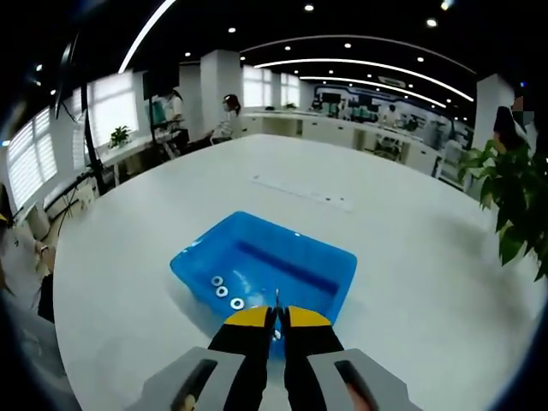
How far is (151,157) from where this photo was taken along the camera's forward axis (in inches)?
71.69

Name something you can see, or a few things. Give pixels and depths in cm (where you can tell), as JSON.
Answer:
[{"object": "blue container", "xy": [291, 272], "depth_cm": 22.0}, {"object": "tweezers", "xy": [277, 299]}, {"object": "white worktop", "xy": [411, 241], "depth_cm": 26.5}]

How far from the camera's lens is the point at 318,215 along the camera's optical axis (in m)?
0.329

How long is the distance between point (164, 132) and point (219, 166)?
1965 mm

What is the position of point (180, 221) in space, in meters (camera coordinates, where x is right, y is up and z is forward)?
(-0.183, -0.002, 0.311)

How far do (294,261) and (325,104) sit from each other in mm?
5627

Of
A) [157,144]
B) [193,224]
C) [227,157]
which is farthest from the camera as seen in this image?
[157,144]

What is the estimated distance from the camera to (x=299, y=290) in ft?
0.659

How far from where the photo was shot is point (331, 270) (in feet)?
0.640

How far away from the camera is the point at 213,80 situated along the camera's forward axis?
2.847 m

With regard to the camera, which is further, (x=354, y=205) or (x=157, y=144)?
(x=157, y=144)

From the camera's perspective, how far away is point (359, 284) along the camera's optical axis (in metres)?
0.205

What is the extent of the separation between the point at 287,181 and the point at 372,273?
302mm

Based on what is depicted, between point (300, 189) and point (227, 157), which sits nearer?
point (300, 189)

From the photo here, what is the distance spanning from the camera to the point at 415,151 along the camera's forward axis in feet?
5.409

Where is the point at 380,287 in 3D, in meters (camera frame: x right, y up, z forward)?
(0.136, -0.088, 0.198)

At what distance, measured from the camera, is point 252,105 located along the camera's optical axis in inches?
187.76

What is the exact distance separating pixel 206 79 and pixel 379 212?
4355mm
